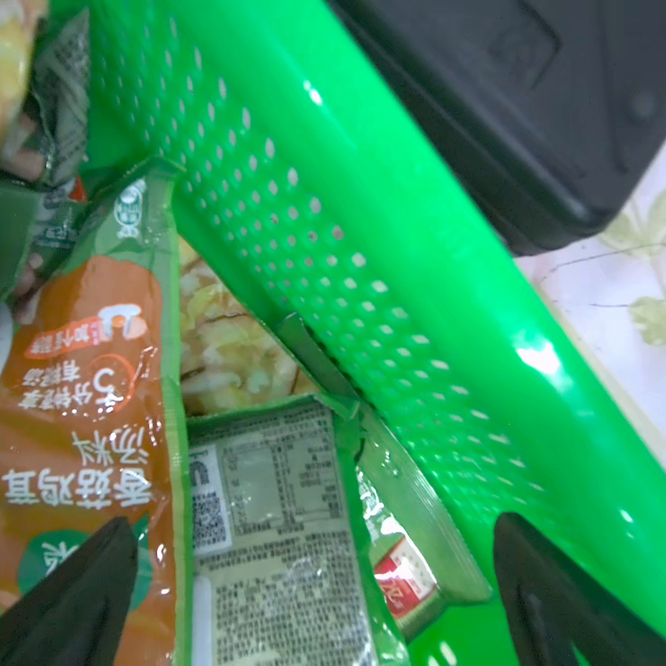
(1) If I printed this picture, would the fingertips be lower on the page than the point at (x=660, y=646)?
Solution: No.
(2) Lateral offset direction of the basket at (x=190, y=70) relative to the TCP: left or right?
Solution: Left for the basket at (x=190, y=70).
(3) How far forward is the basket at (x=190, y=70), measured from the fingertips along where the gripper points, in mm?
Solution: Close to 35 mm.
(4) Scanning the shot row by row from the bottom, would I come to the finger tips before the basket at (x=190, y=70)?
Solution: Yes.
